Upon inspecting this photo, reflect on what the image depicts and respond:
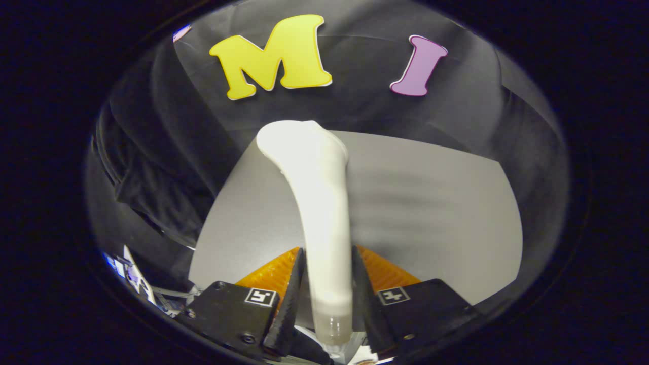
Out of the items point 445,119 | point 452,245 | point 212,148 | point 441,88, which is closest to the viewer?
point 452,245

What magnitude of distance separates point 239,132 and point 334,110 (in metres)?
0.345

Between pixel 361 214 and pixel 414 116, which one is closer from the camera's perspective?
pixel 361 214

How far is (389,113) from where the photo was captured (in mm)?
503

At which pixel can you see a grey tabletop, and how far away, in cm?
(431, 213), 17.7 cm

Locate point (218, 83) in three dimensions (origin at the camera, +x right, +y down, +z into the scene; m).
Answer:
(-0.329, -0.363, 0.310)

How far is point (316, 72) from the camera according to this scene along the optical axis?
34.3cm

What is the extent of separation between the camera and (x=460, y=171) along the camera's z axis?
22.1 centimetres

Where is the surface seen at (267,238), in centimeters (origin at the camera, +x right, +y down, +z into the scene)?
(-6.6, 6.1, 16.5)

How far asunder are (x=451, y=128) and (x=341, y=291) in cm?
70.2

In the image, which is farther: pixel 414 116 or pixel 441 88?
pixel 414 116

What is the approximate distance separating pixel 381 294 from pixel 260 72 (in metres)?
0.534

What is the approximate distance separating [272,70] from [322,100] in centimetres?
19.2

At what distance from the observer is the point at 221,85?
318 millimetres

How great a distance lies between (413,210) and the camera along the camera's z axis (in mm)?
182

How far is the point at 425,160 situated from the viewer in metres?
0.237

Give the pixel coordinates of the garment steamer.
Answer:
(324, 213)

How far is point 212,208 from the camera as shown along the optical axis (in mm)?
189

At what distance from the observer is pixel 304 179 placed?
163 millimetres
